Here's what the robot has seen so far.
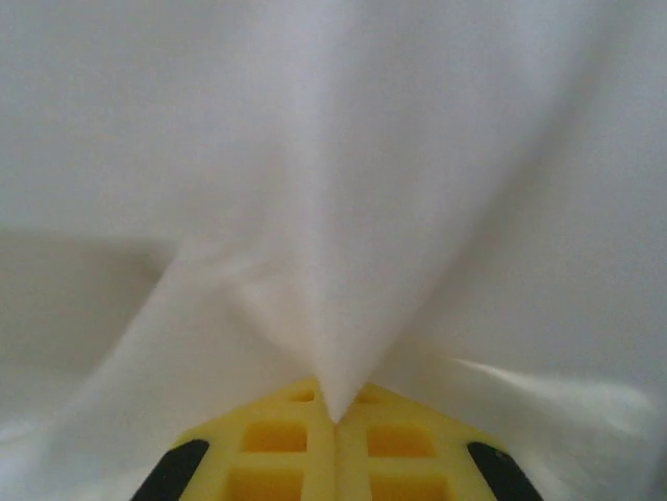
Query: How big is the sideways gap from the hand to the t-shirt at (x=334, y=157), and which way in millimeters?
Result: left 1 mm
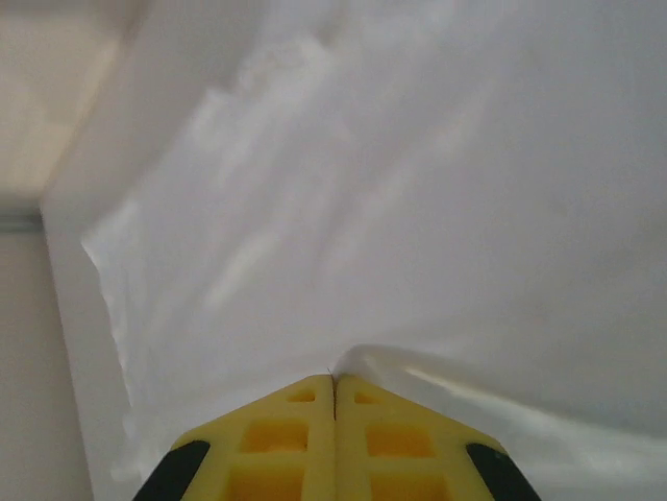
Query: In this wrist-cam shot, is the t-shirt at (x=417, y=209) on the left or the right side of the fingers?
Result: right
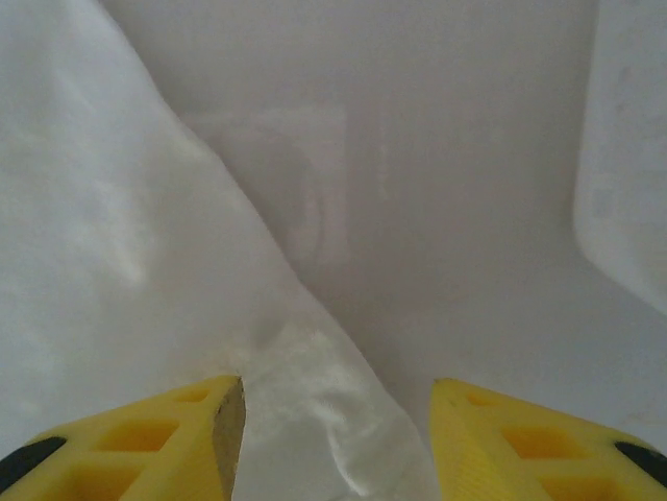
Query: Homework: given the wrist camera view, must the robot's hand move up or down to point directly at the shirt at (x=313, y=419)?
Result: down
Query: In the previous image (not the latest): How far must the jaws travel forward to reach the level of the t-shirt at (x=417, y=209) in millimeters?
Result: approx. 152 mm
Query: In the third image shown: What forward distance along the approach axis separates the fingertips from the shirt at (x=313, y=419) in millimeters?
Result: approx. 10 mm
